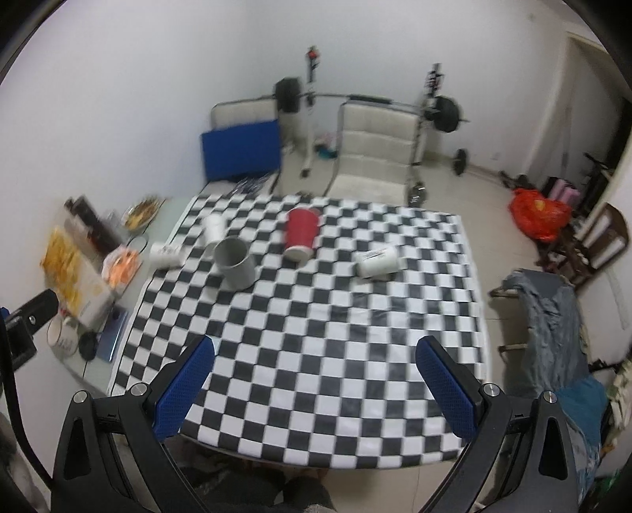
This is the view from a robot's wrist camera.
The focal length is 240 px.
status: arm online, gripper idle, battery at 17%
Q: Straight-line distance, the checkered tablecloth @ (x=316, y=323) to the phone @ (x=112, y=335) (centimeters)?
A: 54.5
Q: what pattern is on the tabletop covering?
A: black and white checks
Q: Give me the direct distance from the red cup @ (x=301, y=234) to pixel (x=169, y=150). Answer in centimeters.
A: 86.9
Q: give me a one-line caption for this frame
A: A robot gripper faces a table with several cups on it, with gym equipment in the background.
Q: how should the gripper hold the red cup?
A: gently around its sides, without crushing it
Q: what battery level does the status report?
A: 17%
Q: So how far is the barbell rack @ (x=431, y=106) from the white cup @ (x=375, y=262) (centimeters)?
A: 185.6
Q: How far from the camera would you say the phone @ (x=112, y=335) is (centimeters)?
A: 46.8
